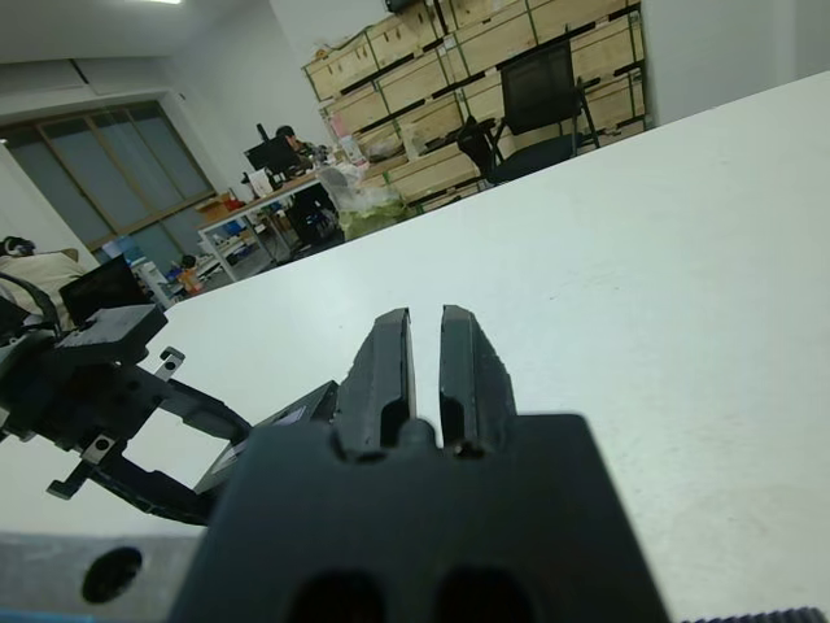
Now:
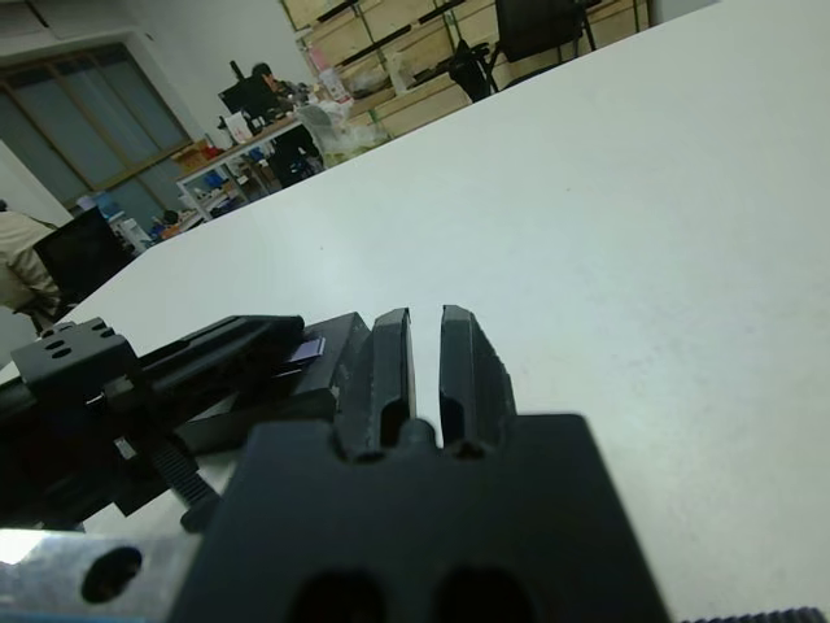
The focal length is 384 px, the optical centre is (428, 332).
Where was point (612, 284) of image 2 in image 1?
[582, 390]
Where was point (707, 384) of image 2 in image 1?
[644, 485]
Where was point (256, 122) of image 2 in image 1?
[277, 178]
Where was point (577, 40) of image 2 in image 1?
[576, 118]
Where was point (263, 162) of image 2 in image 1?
[281, 213]
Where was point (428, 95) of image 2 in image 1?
[438, 161]
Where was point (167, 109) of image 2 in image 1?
[195, 163]
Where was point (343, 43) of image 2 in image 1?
[362, 113]
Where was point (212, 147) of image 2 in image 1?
[234, 199]
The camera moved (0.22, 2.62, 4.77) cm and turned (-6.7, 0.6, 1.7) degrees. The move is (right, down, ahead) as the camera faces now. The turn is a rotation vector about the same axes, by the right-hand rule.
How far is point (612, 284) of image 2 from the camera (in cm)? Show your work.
Match in image 1: (582, 390)
Lens distortion: small
With the camera's turn undone = (582, 390) rotated by (6.7, -0.6, -1.7) degrees = (577, 340)
Parallax in y = 340 - 284 = 56 px
Pixels from centre = 340 - 332 = 8 px
Depth = (focal length × move down - pixels from centre × move ahead) / parallax = (384 × 2.62 - 8 × 4.77) / 56 = (1006.08 - 38.16) / 56 = 967.92 / 56 = 17.3 cm
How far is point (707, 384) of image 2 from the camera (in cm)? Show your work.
Match in image 1: (644, 485)
Lens distortion: small
With the camera's turn undone = (644, 485) rotated by (6.7, -0.6, -1.7) degrees = (634, 428)
Parallax in x = 634 - 707 = -73 px
Pixels from centre = 634 - 428 = 206 px
Depth = (focal length × move right - pixels from centre × move ahead) / parallax = (384 × 0.22 - 206 × 4.77) / (-73) = (84.48 - 982.62) / (-73) = -898.14 / (-73) = 12.3 cm
